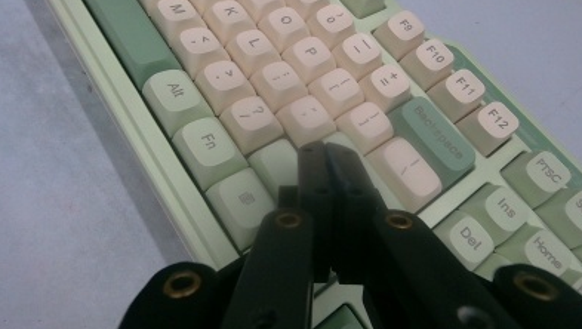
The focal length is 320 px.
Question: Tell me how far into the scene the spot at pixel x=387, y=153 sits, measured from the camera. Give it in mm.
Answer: 117

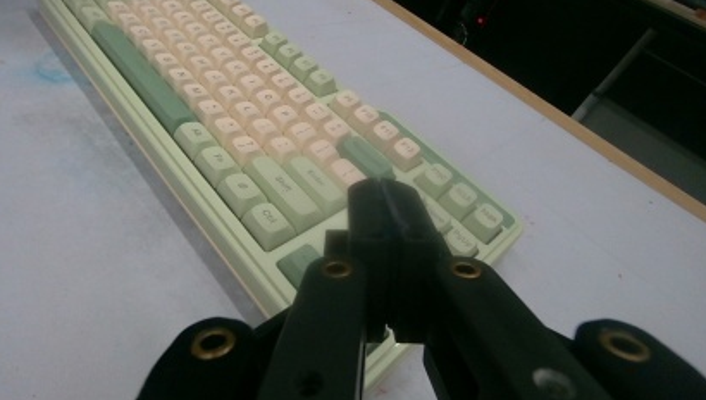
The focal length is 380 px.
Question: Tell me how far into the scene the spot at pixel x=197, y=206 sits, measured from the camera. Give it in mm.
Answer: 189

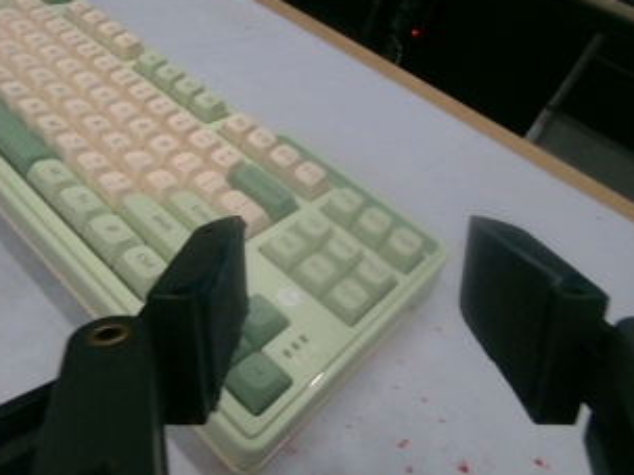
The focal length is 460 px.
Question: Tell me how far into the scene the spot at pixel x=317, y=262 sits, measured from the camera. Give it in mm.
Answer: 211

